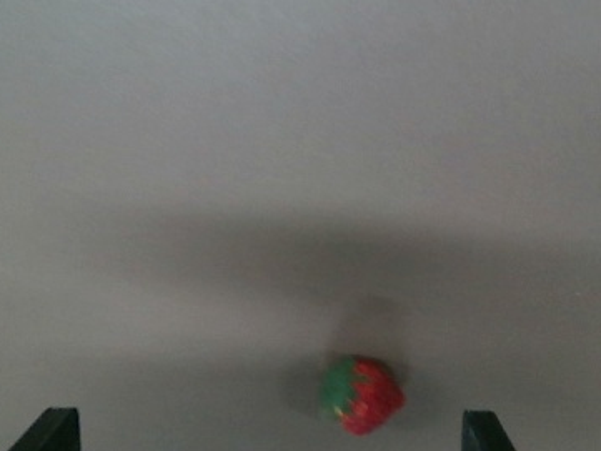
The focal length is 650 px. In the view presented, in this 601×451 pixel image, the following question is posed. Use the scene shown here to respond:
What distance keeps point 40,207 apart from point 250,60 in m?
0.11

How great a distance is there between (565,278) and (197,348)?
167mm

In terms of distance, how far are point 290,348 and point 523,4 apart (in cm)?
17.9

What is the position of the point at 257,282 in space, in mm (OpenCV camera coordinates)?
(-19, 24, 284)

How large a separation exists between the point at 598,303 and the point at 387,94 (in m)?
0.14

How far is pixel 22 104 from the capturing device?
10.44 inches

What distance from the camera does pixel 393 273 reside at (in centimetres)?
28.5

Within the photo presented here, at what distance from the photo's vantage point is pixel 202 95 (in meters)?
0.27

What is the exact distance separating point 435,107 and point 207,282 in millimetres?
123

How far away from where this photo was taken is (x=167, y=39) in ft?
0.86

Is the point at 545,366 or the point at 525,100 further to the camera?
the point at 545,366

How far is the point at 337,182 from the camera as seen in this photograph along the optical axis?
0.28 m

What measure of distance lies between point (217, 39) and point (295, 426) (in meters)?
0.17

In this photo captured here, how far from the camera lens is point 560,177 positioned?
0.28 m

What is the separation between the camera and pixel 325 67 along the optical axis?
0.27 metres

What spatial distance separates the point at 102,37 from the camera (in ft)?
0.85

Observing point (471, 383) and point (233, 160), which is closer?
point (233, 160)

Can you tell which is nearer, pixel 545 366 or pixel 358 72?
pixel 358 72

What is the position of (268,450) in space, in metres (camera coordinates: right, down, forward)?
(-0.014, 0.102, 0.301)

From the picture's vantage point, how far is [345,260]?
11.15 inches

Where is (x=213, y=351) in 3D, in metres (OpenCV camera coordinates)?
(-0.038, 0.055, 0.290)
